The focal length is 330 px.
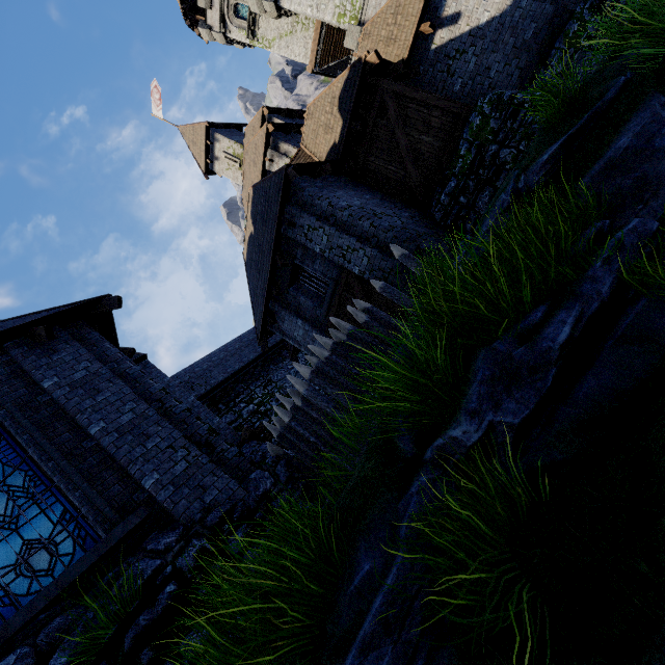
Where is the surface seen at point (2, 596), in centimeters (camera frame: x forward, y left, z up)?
(455, 452, -362)

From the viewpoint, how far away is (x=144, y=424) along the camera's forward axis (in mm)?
6281

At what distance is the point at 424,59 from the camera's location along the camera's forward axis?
12.1 m

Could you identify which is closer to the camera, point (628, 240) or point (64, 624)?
point (628, 240)

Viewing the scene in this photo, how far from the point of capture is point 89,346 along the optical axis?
7.52 m

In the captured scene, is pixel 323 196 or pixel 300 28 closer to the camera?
pixel 323 196

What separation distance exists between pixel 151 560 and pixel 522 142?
11664 mm

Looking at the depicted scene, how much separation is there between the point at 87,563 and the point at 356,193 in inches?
436

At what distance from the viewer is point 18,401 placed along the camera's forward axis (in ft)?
20.4

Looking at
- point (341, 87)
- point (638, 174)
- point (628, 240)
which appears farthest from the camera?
point (341, 87)

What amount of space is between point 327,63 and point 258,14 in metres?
10.0

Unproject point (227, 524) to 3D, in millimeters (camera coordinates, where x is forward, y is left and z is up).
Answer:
(5289, 1678, -3049)

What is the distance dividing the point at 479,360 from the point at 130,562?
217 inches

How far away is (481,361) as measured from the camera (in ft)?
8.27

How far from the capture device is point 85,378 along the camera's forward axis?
21.9 feet

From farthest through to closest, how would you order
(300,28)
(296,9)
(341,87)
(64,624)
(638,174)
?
(300,28) → (296,9) → (341,87) → (64,624) → (638,174)

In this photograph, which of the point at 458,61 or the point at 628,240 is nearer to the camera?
the point at 628,240

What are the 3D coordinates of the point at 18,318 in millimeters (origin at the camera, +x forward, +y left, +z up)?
(8500, 8035, 359)

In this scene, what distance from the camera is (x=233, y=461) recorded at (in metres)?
6.37

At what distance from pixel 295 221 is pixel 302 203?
61cm

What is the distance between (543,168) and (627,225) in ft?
7.27

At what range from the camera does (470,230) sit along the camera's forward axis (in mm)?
10242

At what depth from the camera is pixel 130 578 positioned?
429 cm
